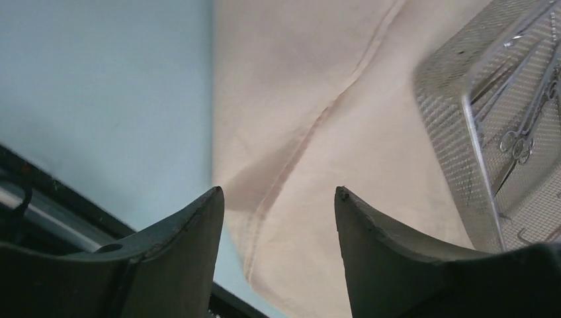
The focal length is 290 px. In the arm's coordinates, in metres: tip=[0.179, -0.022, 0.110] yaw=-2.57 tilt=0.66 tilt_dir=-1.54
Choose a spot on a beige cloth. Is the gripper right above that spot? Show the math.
Beige cloth: pixel (320, 128)
Where the gripper would land: (235, 146)
Error right in the picture ≈ 0.082 m
Error up in the picture ≈ 0.007 m
Picture right, in the arm's axes = (cos(yaw), sin(yaw)) = (cos(-2.57), sin(-2.57)) = (-0.841, -0.541)
Picture up, in the arm's axes = (-sin(yaw), cos(yaw)) = (0.541, -0.841)
Move = error right · picture right + error up · picture up = 0.082 · (-0.841, -0.541) + 0.007 · (0.541, -0.841) = (-0.065, -0.050) m
New position = tip + move = (0.179, -0.022) + (-0.065, -0.050) = (0.114, -0.072) m
Length of the move = √((-0.065)² + (-0.050)²) = 0.082 m
Lined up (within 0.02 m)? 0.082 ≥ 0.02, so no
